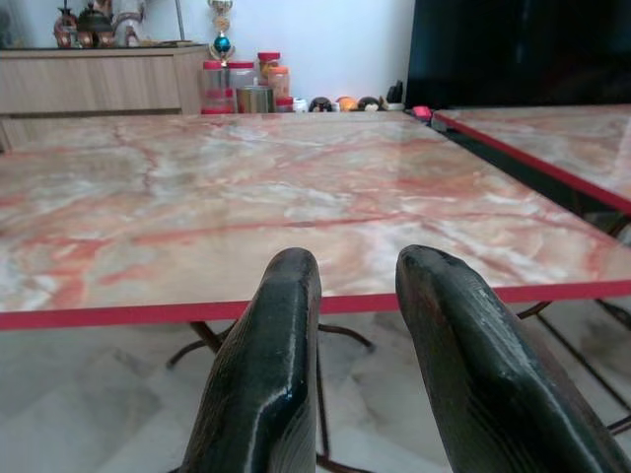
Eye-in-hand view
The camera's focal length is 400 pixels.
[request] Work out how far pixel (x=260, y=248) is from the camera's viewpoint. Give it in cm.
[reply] 41.4
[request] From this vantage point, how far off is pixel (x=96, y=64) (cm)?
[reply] 114.2
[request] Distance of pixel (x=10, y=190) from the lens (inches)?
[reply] 21.7
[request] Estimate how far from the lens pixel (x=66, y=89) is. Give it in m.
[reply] 1.166
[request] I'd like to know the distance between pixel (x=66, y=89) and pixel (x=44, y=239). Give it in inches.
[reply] 38.3
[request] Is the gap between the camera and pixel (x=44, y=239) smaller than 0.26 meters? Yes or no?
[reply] No.
